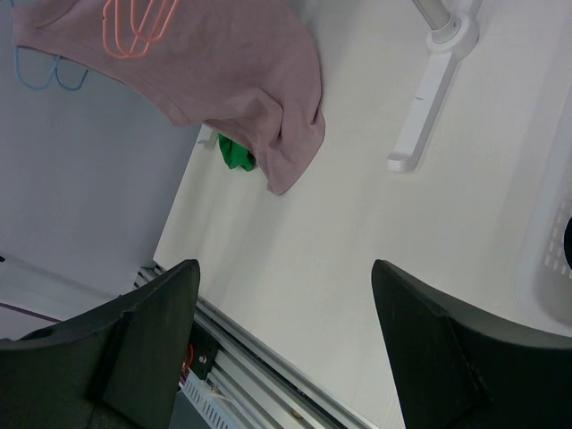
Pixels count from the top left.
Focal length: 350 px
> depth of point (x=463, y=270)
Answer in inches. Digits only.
14.4
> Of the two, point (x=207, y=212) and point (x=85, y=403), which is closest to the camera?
point (x=85, y=403)
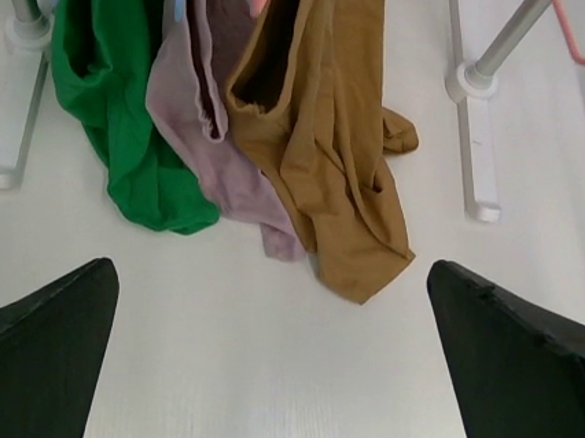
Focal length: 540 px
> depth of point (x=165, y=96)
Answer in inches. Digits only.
17.4
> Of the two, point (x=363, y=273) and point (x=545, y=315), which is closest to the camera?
point (x=545, y=315)
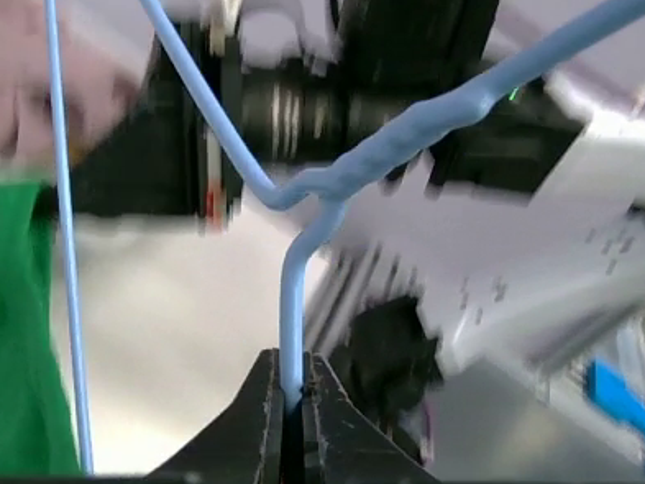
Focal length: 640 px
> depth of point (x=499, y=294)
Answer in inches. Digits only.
20.6
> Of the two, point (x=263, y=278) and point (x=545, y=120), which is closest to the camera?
point (x=545, y=120)
